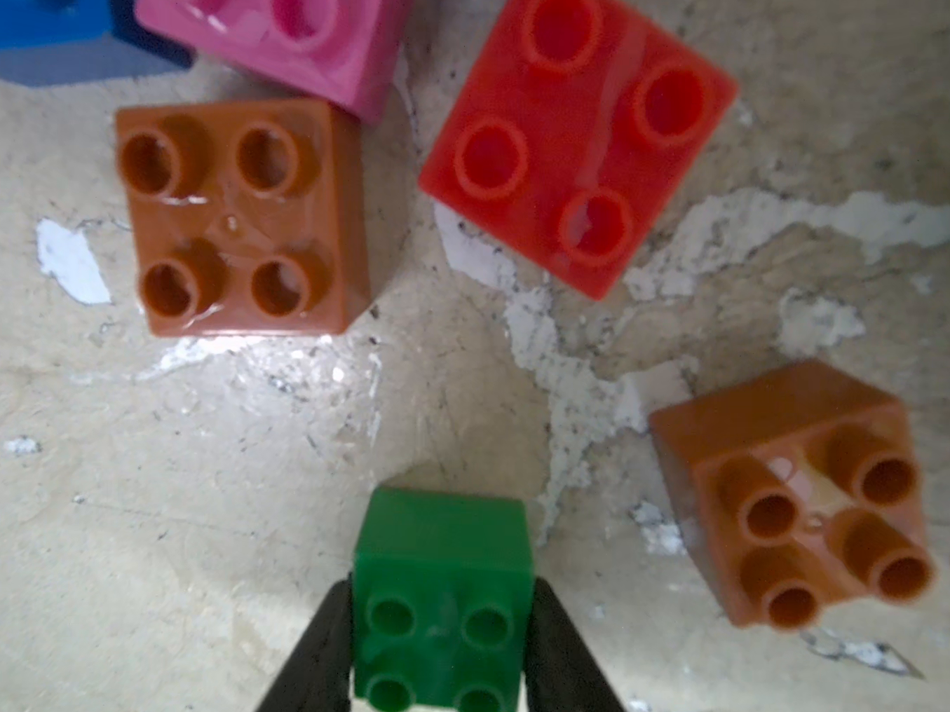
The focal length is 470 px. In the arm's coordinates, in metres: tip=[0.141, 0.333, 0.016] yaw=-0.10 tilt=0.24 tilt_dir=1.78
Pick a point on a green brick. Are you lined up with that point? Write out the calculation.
Green brick: pixel (445, 577)
Spot straight below the gripper: (438, 608)
Gap right in the image ≈ 0.003 m
Gap up in the image ≈ 0.014 m
Image right, in the arm's axes = (cos(yaw), sin(yaw)) = (cos(-0.10), sin(-0.10)) = (0.995, -0.100)
Image up, in the arm's axes = (-sin(yaw), cos(yaw)) = (0.100, 0.995)
Move = gap right × image right + gap up × image up = 0.003 × (0.995, -0.100) + 0.014 × (0.100, 0.995) = (0.004, 0.014) m
New position = tip + move = (0.141, 0.333) + (0.004, 0.014) = (0.145, 0.347) m
Length of the move = √(0.004² + 0.014²) = 0.015 m
Lined up (within 0.02 m)? 0.015 < 0.02, so yes
